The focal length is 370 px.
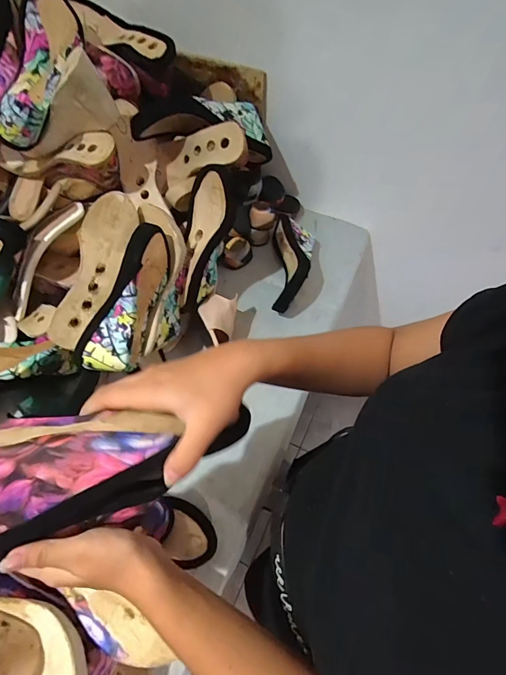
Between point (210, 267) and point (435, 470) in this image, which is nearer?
point (435, 470)

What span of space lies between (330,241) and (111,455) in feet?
2.155

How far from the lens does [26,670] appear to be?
0.333 metres

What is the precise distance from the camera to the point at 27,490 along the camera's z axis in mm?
251

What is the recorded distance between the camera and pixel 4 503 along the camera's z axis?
24.7 cm

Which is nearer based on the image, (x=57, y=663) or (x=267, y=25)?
(x=57, y=663)

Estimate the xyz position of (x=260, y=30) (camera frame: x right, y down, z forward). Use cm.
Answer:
(1.1, -43.8, 52.2)

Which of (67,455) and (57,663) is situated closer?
(67,455)

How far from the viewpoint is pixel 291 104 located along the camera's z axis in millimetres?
705

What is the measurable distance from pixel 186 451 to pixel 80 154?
0.518m

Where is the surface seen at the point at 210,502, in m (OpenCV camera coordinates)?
(-0.062, 0.240, 0.532)

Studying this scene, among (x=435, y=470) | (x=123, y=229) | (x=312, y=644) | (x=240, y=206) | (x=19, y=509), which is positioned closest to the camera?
(x=19, y=509)

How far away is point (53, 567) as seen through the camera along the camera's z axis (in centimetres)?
27.2

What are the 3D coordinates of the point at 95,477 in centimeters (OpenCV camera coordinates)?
(-11.4, 10.1, 26.5)

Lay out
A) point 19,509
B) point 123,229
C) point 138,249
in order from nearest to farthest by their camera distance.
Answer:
point 19,509, point 138,249, point 123,229

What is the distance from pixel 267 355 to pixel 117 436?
0.129 metres

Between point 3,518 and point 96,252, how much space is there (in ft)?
1.333

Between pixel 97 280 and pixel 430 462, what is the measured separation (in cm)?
49.7

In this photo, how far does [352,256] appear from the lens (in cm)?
76.9

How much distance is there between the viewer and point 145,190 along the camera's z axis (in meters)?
0.620

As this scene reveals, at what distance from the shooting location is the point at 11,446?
9.59 inches

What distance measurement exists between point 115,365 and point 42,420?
0.247 m

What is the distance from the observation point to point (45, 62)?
518mm
